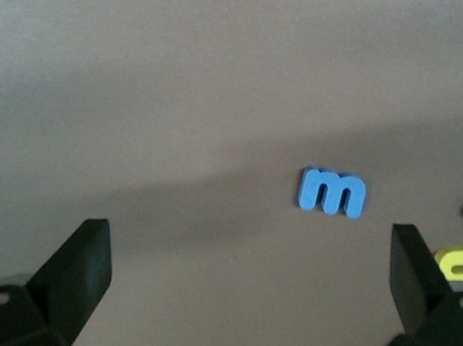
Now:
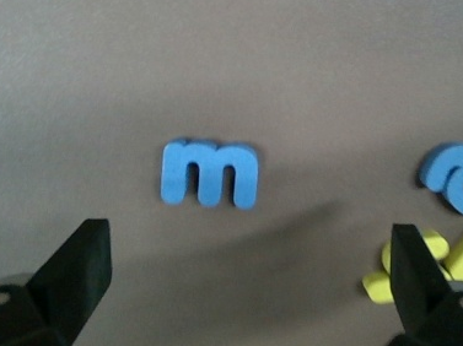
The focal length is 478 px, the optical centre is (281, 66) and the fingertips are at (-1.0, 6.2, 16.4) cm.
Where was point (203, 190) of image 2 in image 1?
[327, 203]
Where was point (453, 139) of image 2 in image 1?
out of view
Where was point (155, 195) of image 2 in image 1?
[294, 203]
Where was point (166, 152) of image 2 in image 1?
[307, 175]
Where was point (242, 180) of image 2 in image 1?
[354, 199]
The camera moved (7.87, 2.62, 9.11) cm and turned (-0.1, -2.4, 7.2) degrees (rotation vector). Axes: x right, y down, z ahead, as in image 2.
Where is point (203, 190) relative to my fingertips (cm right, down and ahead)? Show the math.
In image 1: (327, 203)
Lens distortion: small
Without the rotation = (327, 203) rotated by (0.1, 2.4, -7.2) degrees = (364, 195)
Disparity in x = 364 - 203 = 161 px
Pixels from centre = 364 - 281 = 83 px
Depth = (focal length × move right - pixels from centre × move ahead) / disparity = (478 × 7.87 - 83 × 9.11) / 161 = (3761.86 - 756.13) / 161 = 3005.73 / 161 = 18.7 cm
Right of the camera = (x - centre x) × depth / focal length = (203 - 281) × 18.7 / 478 = -3.1 cm
Down from the camera = (y - centre y) × depth / focal length = (190 - 66) × 18.7 / 478 = 4.9 cm
Offset = (right, down, depth) - fingertips = (-3.1, 4.9, 18.7) - (-1.0, 6.2, 16.4) = (-2.1, -1.3, 2.3) cm
Is that point where the fingertips would close? no
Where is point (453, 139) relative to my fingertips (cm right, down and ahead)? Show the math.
In image 1: out of view, so can't triangulate
Depth ≈ 19.2 cm
Right of the camera = (x - centre x) × depth / focal length = (453 - 281) × 19.2 / 478 = 6.9 cm
Down from the camera = (y - centre y) × depth / focal length = (139 - 66) × 19.2 / 478 = 2.9 cm
Offset = (right, down, depth) - fingertips = (6.9, 2.9, 19.2) - (-1.0, 6.2, 16.4) = (7.9, -3.3, 2.8) cm
Is that point where the fingertips would close? no
